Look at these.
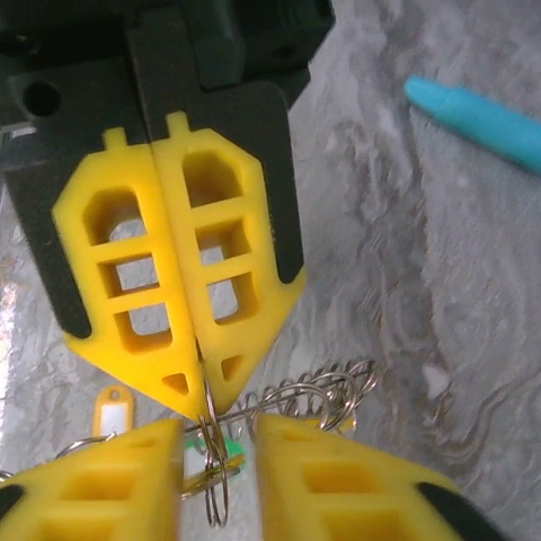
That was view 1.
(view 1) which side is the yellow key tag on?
left
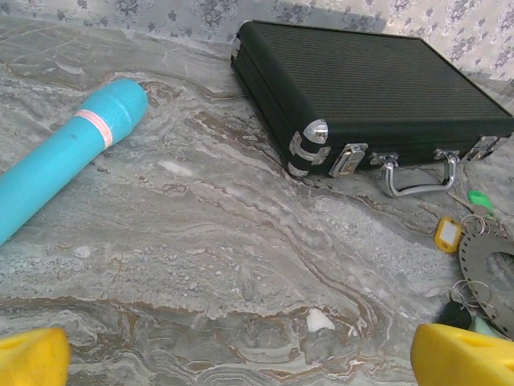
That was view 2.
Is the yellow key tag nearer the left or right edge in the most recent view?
right
